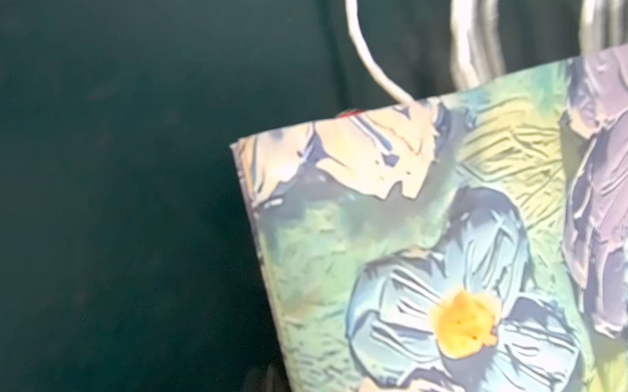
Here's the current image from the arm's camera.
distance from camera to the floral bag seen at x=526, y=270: 0.11 m
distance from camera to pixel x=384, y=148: 0.09 m
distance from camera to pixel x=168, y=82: 0.09 m
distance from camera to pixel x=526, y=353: 0.11 m
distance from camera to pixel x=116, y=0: 0.09 m
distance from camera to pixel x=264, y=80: 0.10 m
